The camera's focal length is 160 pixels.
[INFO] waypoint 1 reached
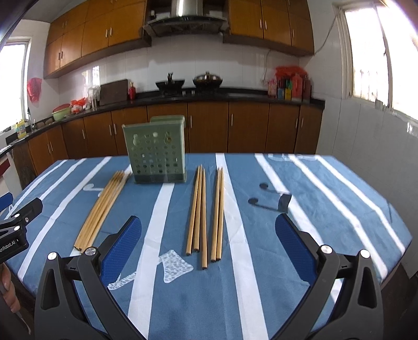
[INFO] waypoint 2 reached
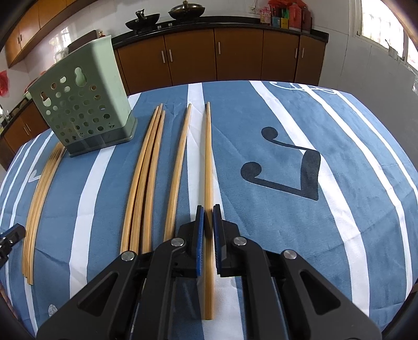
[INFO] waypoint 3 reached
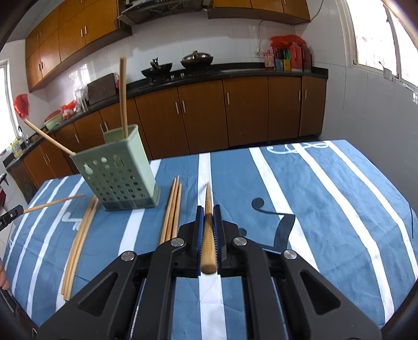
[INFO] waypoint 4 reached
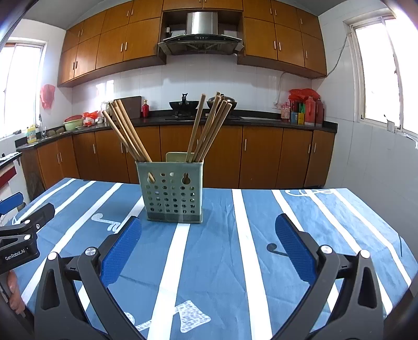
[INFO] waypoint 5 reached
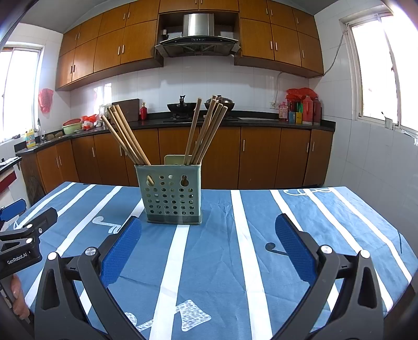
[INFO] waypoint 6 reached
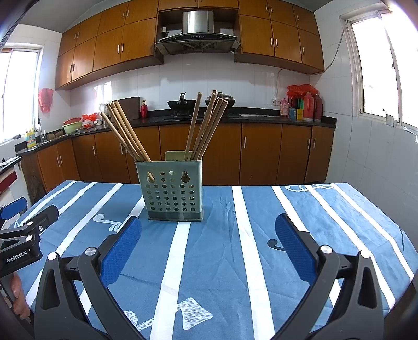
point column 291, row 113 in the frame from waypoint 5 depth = 178.9 centimetres
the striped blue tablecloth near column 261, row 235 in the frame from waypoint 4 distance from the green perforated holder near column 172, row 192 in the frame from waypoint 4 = 20.9 centimetres
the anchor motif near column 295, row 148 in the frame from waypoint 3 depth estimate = 40.4 centimetres
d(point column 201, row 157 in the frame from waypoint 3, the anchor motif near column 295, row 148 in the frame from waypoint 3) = 26.4 centimetres
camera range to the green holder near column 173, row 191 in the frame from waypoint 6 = 32.8 centimetres
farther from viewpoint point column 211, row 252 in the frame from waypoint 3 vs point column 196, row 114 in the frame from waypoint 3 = point column 196, row 114 in the frame from waypoint 3
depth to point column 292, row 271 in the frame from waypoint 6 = 20.7 centimetres
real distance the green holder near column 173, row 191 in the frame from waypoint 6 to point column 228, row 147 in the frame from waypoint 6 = 123.4 centimetres
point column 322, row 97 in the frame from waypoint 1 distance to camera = 144.9 centimetres
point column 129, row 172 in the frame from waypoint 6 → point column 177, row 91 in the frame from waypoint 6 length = 112.4 centimetres
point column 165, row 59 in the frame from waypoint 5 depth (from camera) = 165.8 centimetres
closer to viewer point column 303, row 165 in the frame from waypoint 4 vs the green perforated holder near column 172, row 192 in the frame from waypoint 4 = the green perforated holder near column 172, row 192 in the frame from waypoint 4
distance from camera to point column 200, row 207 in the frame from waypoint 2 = 12.1 centimetres
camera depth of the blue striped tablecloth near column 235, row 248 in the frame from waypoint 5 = 28.3 centimetres
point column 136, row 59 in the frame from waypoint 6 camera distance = 132.4 centimetres
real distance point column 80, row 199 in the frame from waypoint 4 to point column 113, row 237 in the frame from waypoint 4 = 47.5 centimetres
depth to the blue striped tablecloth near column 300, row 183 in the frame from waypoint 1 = 37.4 centimetres
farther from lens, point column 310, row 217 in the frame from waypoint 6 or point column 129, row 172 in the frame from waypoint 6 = point column 129, row 172 in the frame from waypoint 6
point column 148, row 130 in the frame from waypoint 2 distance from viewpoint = 20.2 centimetres
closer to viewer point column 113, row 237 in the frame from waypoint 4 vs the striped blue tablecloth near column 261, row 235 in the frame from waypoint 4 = point column 113, row 237 in the frame from waypoint 4
